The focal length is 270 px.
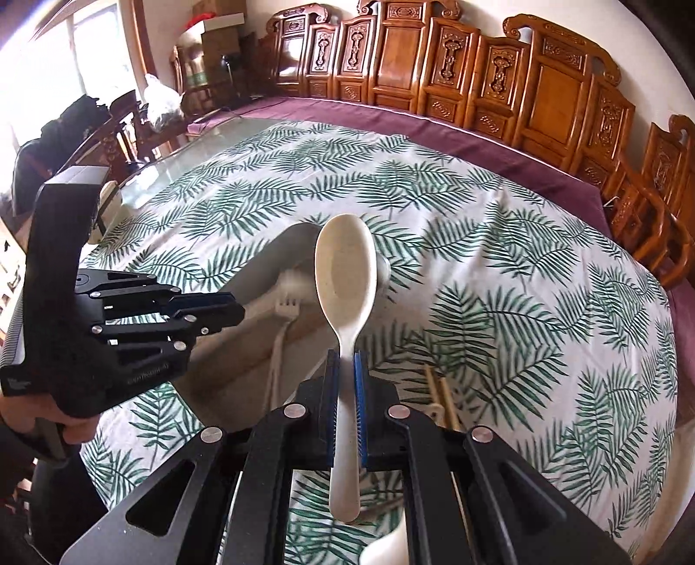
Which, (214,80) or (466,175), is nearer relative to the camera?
(466,175)

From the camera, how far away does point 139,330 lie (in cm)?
11.3

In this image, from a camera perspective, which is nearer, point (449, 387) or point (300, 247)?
point (449, 387)

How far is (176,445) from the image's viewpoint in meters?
0.190

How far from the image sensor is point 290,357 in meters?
0.245

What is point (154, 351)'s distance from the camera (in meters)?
0.112

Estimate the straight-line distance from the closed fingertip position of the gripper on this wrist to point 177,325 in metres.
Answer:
0.102

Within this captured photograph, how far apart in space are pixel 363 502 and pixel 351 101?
148.3cm

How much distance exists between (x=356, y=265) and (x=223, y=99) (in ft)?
5.813

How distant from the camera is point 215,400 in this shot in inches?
8.66

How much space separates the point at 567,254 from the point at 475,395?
291 mm

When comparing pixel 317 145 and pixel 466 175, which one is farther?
pixel 317 145

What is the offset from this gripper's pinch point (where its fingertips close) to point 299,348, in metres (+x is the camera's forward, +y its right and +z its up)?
(0.120, -0.045, -0.016)

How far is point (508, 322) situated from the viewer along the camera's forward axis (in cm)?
25.4

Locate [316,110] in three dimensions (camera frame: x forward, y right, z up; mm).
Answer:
(1009, -134, 831)

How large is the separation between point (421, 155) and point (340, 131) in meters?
0.219

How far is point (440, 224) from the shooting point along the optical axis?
0.345 m

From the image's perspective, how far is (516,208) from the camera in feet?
1.221

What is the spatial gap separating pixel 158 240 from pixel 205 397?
0.955 ft

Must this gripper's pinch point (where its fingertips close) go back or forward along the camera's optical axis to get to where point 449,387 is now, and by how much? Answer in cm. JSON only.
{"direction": "forward", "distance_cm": 9.1}

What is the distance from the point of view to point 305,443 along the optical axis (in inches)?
2.75

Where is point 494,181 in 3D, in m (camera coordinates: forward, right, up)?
(0.413, 0.277, 0.208)

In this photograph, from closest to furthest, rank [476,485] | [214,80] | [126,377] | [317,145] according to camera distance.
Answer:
[476,485] → [126,377] → [317,145] → [214,80]

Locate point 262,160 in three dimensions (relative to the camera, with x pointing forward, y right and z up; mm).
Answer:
(488, -174, 275)

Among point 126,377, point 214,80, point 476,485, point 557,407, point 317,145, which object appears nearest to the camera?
point 476,485

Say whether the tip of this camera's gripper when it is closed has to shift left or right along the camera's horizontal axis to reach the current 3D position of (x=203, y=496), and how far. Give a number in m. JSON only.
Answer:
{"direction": "left", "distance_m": 0.036}

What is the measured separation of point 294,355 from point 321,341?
0.095ft
